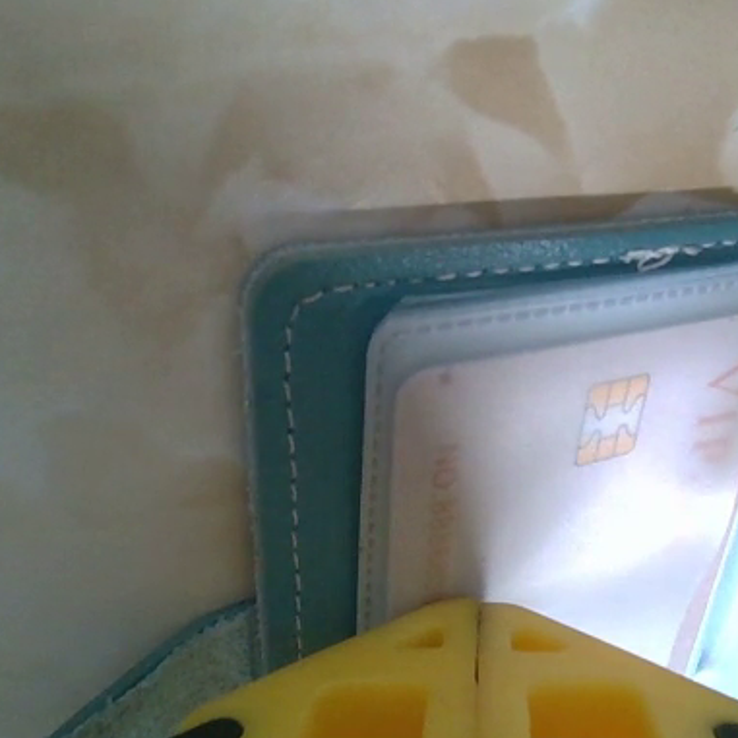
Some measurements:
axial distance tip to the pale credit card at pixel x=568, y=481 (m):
0.005
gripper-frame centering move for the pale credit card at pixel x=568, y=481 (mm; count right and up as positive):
(10, 20)
